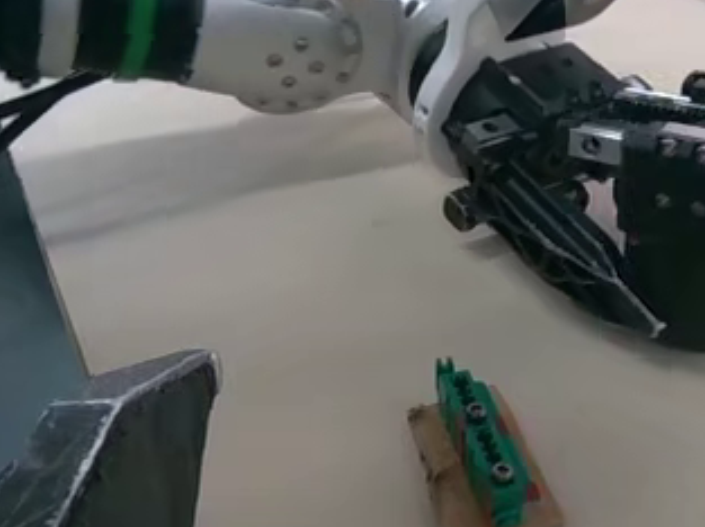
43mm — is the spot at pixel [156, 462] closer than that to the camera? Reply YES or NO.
NO
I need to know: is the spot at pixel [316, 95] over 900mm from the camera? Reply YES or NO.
NO
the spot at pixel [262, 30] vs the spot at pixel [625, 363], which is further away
the spot at pixel [262, 30]
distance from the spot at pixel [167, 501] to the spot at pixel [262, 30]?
254mm
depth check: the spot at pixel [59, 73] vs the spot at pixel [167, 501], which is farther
the spot at pixel [59, 73]
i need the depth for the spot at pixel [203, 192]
354mm
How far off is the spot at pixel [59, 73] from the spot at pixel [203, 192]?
68mm
